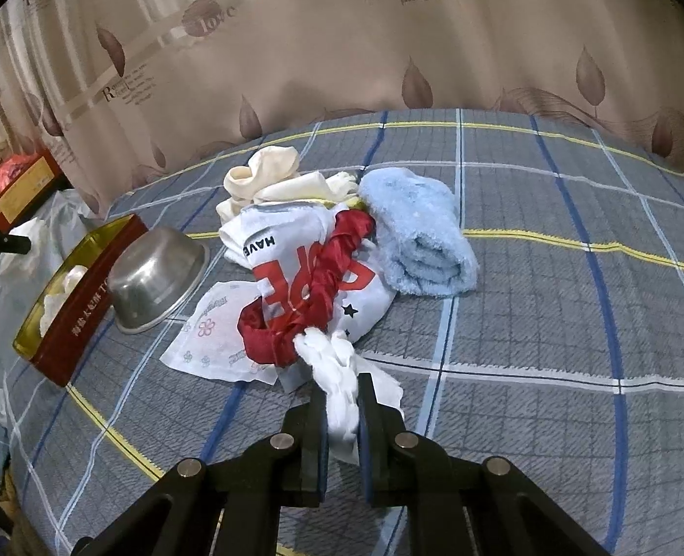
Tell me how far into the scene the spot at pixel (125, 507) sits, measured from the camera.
~4.2 in
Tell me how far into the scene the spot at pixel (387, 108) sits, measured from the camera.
~15.5 in
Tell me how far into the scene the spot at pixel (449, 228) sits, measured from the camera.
~6.5 in
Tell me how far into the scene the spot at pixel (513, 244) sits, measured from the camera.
~7.2 in
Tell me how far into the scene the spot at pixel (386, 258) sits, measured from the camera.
~6.5 in
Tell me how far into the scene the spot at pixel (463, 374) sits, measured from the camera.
~5.2 in
